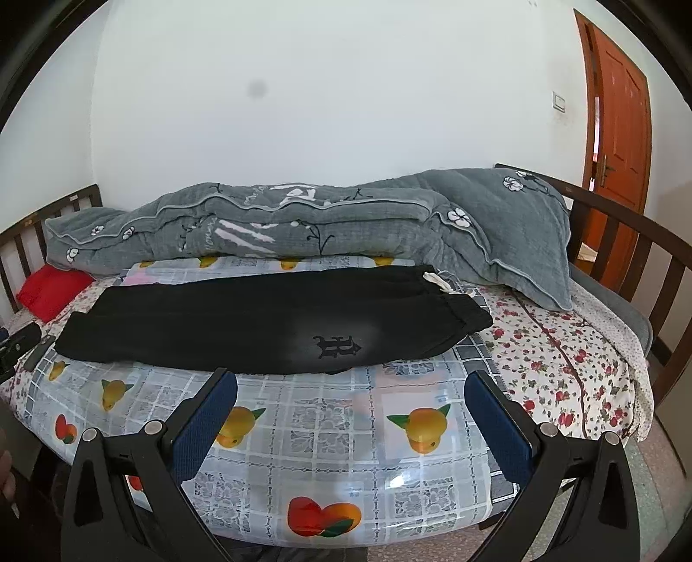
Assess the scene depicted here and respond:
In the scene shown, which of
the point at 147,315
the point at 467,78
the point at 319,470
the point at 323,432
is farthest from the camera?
the point at 467,78

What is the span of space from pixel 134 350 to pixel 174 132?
896mm

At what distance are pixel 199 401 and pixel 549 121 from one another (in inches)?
55.37

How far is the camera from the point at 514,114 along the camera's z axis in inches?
29.68

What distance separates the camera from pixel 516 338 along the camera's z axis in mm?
434

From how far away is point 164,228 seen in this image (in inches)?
26.53

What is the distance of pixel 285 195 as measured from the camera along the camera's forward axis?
2.273 feet

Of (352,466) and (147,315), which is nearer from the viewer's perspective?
(352,466)

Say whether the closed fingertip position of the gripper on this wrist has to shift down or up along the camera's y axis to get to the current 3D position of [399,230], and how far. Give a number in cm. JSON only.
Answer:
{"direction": "up", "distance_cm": 19.2}

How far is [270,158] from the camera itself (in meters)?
0.84

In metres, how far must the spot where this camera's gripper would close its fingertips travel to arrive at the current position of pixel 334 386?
0.24

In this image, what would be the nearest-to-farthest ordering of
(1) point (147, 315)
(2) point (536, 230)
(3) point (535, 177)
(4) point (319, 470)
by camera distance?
(4) point (319, 470) < (1) point (147, 315) < (2) point (536, 230) < (3) point (535, 177)

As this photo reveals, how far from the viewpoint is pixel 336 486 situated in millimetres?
245

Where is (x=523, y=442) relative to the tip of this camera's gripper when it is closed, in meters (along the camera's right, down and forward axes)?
(0.052, 0.010, -0.068)

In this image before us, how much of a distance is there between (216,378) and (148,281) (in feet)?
2.41

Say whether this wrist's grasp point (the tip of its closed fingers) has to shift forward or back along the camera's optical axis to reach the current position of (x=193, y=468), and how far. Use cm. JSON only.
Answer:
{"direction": "back", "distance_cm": 6.6}

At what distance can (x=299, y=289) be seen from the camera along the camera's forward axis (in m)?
0.56

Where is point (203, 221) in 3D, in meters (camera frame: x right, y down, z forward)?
(-0.424, -0.208, 0.663)

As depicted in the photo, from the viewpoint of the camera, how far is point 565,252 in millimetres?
497

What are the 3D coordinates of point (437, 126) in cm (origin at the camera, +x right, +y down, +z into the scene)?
(31.2, -61.3, 80.0)

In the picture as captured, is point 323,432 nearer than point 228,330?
Yes

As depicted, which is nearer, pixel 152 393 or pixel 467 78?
pixel 152 393

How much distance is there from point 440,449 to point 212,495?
282 mm

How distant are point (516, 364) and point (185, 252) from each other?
85.8 centimetres

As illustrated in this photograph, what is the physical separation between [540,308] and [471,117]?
0.75 m

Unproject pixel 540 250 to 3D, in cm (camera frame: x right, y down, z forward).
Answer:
(44.7, -10.5, 51.0)

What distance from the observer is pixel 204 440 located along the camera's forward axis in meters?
0.07
